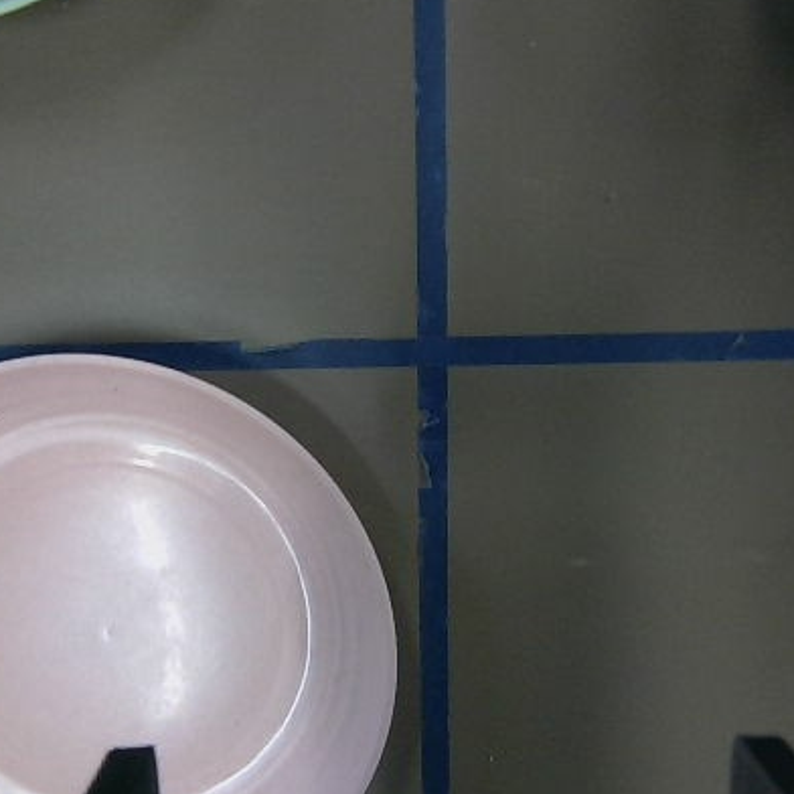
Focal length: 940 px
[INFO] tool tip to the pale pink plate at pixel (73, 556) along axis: 13.0 cm
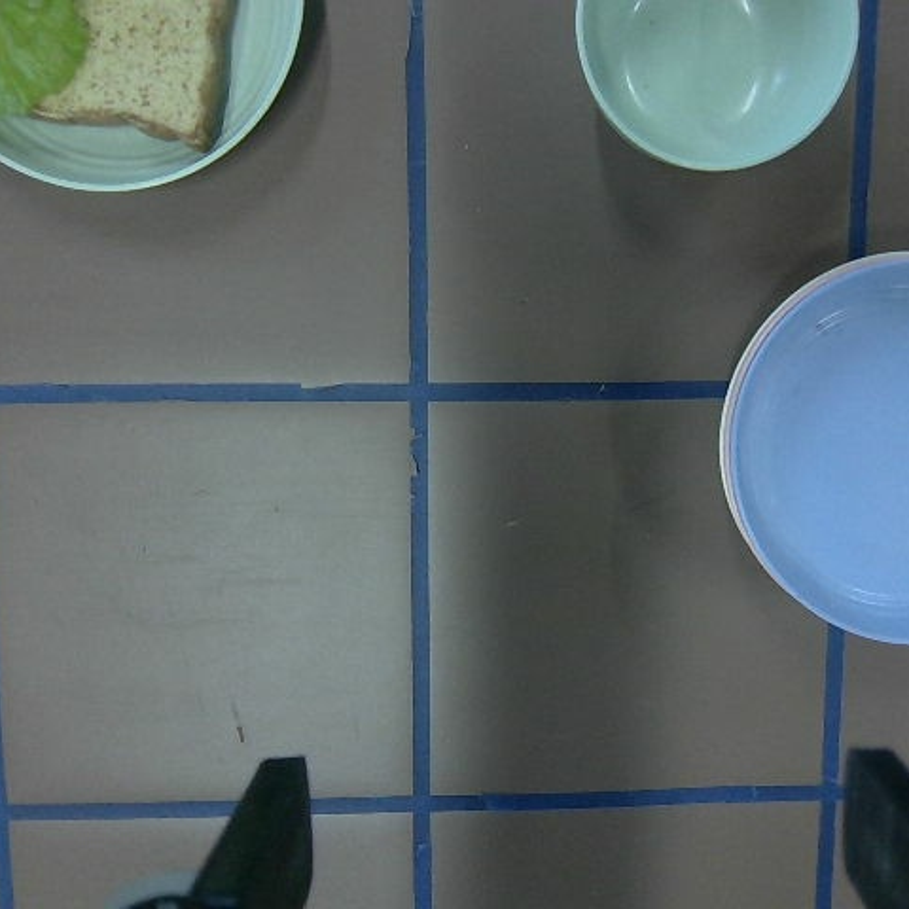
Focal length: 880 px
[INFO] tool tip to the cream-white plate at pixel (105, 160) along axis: 31.1 cm
